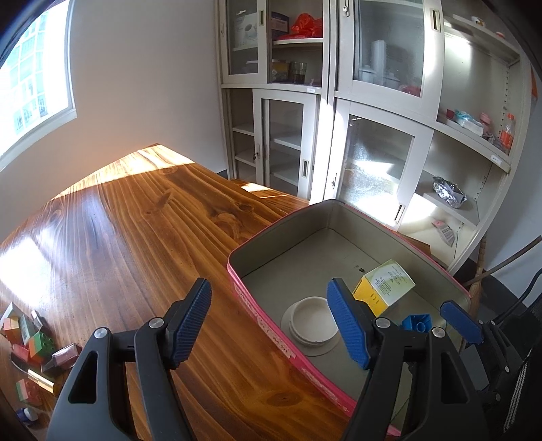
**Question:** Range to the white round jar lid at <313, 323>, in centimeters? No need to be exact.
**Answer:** Maybe 18 centimeters.

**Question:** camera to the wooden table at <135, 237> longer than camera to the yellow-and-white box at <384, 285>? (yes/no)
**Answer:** yes

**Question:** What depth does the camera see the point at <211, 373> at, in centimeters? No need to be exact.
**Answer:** That's 16 centimeters.

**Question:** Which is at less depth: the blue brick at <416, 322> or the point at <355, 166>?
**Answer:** The blue brick at <416, 322> is closer to the camera.

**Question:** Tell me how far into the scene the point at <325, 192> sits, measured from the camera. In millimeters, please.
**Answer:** 1070 millimeters.

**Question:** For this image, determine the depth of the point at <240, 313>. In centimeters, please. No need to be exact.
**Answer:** Roughly 21 centimeters from the viewpoint.

